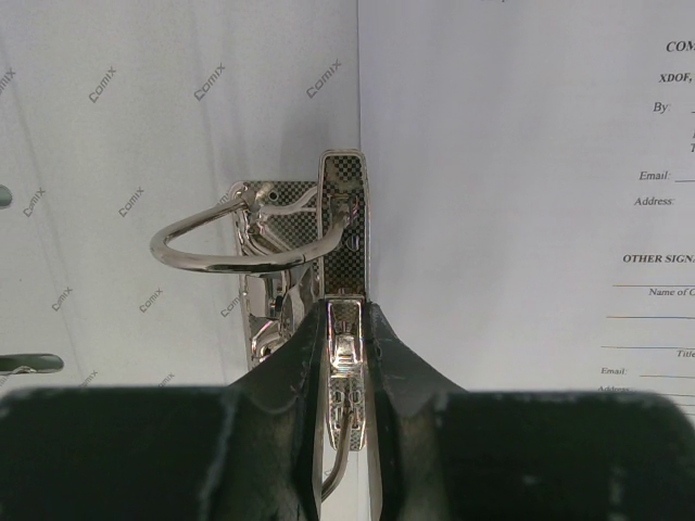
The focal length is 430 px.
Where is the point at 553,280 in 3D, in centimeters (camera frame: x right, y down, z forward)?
(7.6, 0.6, 15.8)

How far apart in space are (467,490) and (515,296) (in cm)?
14.2

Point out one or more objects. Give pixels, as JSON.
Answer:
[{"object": "metal ring", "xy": [206, 244]}]

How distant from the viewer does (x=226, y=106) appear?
0.147 meters

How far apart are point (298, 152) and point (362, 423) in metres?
0.106

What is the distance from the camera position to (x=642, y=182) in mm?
142

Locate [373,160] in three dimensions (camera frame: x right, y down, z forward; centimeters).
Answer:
(0.8, -3.6, 14.8)

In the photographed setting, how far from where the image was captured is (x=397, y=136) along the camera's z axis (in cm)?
14.5

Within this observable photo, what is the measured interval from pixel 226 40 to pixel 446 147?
82mm

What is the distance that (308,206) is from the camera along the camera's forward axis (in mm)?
152

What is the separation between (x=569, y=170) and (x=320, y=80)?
8.9 centimetres

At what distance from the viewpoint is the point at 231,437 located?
0.038 m

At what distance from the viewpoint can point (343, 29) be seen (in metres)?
0.135

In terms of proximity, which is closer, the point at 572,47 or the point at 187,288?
the point at 572,47

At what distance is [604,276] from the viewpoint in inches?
6.11

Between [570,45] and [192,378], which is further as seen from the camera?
[192,378]

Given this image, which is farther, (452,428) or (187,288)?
(187,288)

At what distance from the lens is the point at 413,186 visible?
5.92 inches
